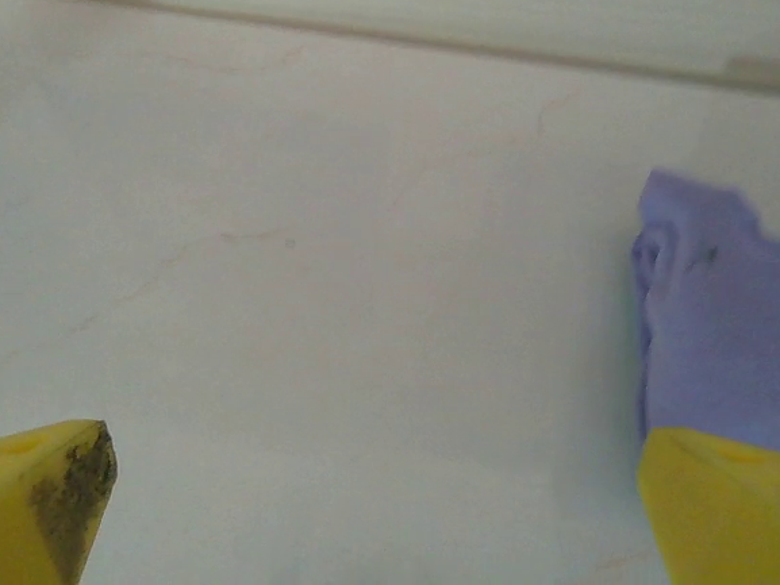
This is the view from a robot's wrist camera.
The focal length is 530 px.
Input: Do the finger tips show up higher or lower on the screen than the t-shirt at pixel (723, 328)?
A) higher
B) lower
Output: B
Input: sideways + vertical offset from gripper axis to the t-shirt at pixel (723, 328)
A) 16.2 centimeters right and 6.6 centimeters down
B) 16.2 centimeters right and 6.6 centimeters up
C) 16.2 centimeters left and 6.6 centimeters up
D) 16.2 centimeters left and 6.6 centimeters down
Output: A
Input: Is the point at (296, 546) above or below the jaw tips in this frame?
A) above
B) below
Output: B
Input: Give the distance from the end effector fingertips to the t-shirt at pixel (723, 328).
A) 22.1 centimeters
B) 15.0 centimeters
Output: A
